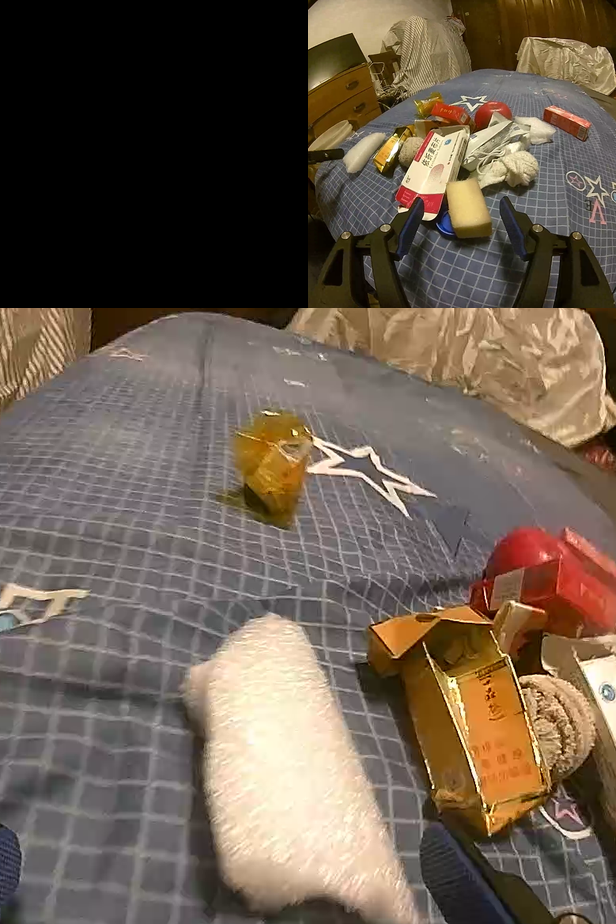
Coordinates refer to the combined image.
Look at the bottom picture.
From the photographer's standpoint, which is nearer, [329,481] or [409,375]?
[329,481]

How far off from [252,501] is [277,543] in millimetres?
48

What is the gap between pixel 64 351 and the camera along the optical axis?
119.4 cm

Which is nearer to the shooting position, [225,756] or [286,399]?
[225,756]

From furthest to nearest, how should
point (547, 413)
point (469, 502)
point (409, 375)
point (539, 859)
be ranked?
point (547, 413)
point (409, 375)
point (469, 502)
point (539, 859)

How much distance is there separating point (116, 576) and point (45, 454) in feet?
0.505

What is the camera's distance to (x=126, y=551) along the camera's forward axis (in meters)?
0.232

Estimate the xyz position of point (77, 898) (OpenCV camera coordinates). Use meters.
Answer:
(-0.061, 0.076, 0.104)

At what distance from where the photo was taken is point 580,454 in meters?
1.309

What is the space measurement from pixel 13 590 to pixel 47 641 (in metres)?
0.039

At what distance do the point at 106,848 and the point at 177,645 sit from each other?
9.0 cm

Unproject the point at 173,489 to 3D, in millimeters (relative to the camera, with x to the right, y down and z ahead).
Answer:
(-83, -83, 298)

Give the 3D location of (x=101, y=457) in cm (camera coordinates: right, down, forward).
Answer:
(-13.8, -11.6, 30.6)

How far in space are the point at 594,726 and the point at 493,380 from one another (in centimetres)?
152.8

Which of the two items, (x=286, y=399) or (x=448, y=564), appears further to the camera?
(x=286, y=399)

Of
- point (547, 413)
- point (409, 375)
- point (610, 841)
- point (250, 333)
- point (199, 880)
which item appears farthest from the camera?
point (547, 413)

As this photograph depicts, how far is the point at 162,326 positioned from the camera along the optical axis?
0.765m

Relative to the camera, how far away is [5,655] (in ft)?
0.506

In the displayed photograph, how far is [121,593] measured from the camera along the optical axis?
0.206 meters

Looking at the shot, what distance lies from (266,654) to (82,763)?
0.071 meters

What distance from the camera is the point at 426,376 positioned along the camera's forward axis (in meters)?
1.393

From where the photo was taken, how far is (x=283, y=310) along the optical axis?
4.957 ft

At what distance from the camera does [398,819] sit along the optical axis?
16.6 centimetres
